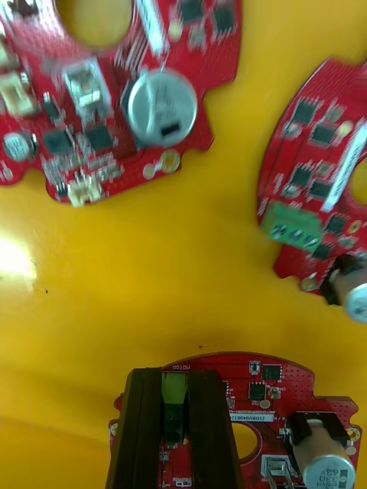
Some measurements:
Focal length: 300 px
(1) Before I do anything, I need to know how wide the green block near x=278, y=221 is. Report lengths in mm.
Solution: About 18mm.
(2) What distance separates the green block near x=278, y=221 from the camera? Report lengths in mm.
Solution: About 89mm.
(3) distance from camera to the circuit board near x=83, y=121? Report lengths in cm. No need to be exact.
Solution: About 8cm.
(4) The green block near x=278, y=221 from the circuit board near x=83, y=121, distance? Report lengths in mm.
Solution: About 62mm.
